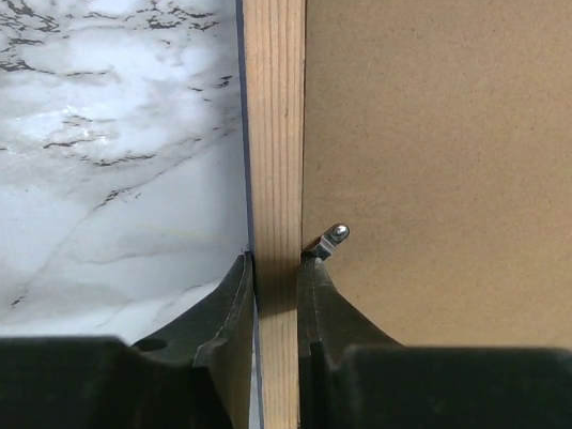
pixel 127,50 depth from viewpoint (metres): 0.11
shallower of pixel 125,417 and pixel 227,82: pixel 125,417
dist pixel 139,89 to pixel 426,154 (metres): 0.09
depth of pixel 139,89 (metres): 0.12
distance pixel 82,166 to pixel 127,50 (metres): 0.04
more distant: pixel 426,154 or pixel 259,181: pixel 426,154
pixel 82,166 camera distance (metres): 0.13
measured distance pixel 125,417 to pixel 227,82 (metres): 0.10
